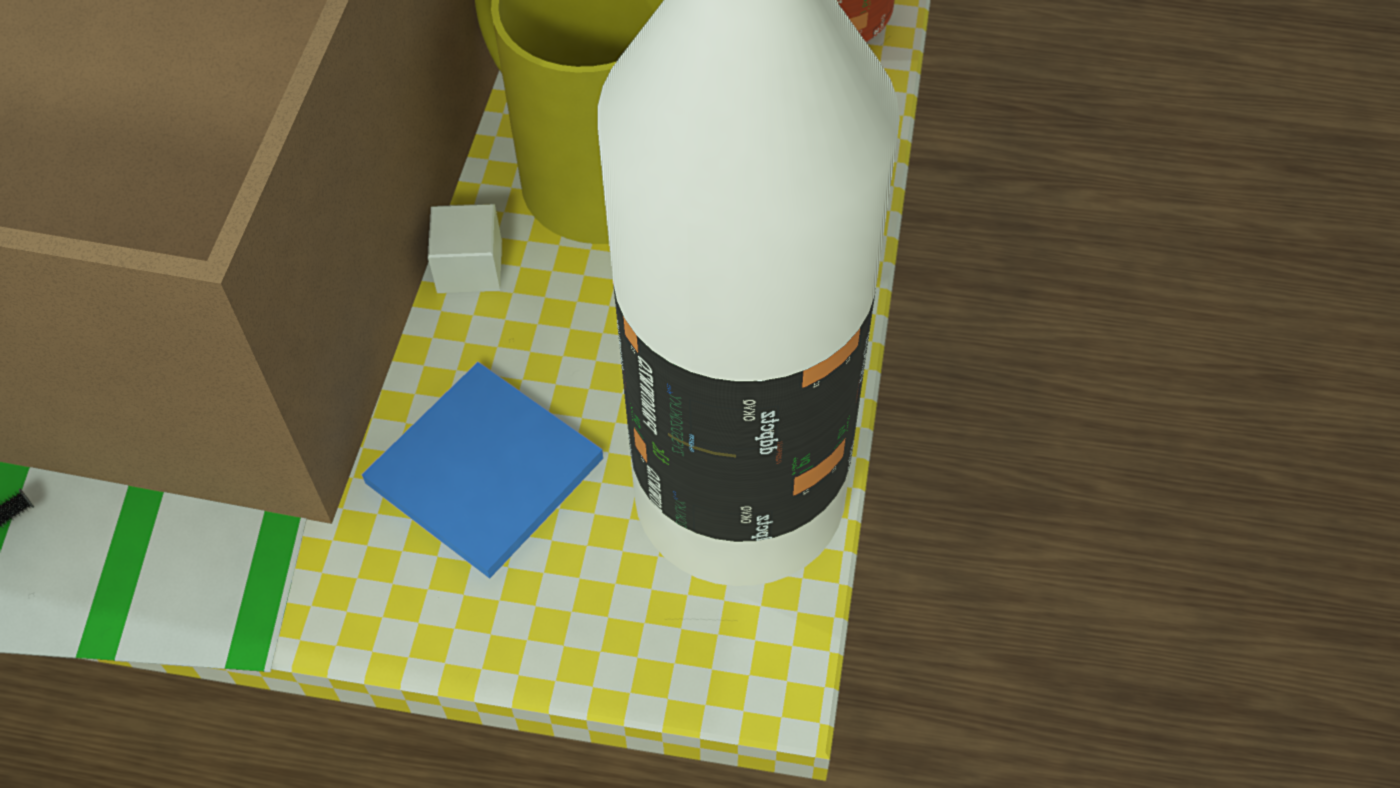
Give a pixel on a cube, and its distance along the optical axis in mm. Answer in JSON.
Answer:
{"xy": [465, 248], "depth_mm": 689}

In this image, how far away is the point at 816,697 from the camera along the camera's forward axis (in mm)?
609

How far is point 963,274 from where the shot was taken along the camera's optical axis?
1563 mm

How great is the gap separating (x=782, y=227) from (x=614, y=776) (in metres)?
0.941

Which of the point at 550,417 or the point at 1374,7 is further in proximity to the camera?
the point at 1374,7

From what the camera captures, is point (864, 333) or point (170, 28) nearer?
point (864, 333)

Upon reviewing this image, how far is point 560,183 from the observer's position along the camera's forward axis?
0.692 m

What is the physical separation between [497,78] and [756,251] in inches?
14.73

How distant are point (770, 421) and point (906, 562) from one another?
0.899 m

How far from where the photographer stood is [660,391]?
1.729 ft

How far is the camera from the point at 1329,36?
1.726 metres

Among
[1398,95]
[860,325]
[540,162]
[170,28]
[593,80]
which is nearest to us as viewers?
[860,325]

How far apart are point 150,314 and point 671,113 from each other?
0.213m

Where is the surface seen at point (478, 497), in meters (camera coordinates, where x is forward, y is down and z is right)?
(0.647, 0.043, -0.091)

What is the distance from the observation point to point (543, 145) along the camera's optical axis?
67.5cm

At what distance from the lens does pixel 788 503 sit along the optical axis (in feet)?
1.903

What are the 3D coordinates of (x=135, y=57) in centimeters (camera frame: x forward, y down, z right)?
(78.6, -16.8, -28.2)

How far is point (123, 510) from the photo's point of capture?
2.146ft
